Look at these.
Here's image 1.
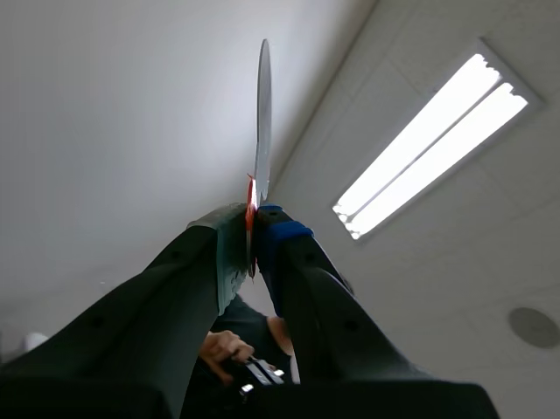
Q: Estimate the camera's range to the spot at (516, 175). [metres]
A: Roughly 1.19 m.
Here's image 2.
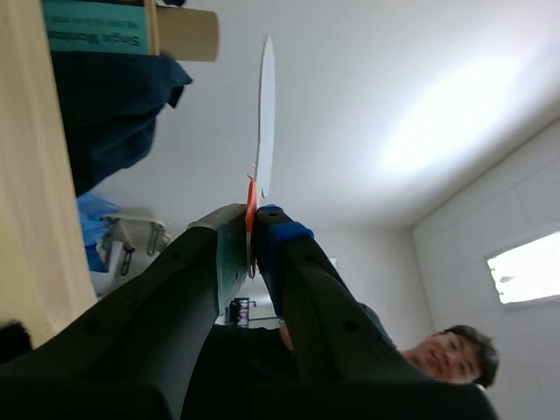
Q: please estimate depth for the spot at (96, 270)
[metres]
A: Somewhere near 2.05 m.
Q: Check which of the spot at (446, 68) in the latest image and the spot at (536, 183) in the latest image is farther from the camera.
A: The spot at (536, 183) in the latest image is more distant.
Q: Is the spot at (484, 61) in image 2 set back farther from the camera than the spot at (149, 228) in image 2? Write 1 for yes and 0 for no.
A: 0
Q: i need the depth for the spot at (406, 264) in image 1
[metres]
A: I'd say 1.79 m.
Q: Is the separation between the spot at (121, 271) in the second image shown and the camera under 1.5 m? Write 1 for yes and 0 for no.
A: 0
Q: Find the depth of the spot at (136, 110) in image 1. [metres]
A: The spot at (136, 110) in image 1 sits about 1.23 m away.
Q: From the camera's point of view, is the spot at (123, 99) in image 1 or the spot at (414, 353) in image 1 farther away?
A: The spot at (414, 353) in image 1, I'd say.
